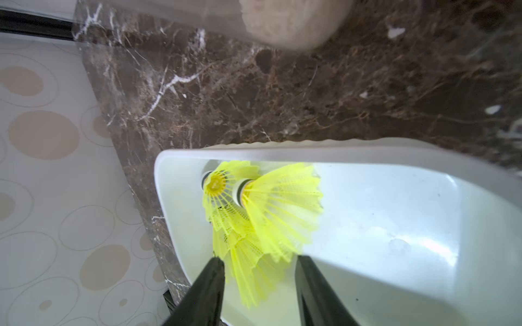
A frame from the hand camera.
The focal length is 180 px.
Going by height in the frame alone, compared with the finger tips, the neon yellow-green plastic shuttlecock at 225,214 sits higher.
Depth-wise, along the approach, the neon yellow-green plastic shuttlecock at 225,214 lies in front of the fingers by 7.6 cm.
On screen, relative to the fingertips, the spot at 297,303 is lower.
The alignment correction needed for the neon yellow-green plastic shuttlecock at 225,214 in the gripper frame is 3.5 cm to the left and 3.5 cm down.
